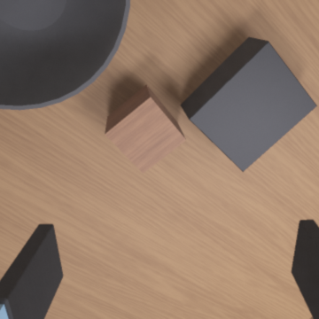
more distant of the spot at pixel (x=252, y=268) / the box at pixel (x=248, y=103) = the spot at pixel (x=252, y=268)
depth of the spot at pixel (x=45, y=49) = 0.268 m
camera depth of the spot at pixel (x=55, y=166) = 0.324 m
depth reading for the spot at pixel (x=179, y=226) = 0.372 m
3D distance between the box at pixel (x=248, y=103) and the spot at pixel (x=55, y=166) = 0.197 m
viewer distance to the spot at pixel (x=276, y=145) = 0.340 m
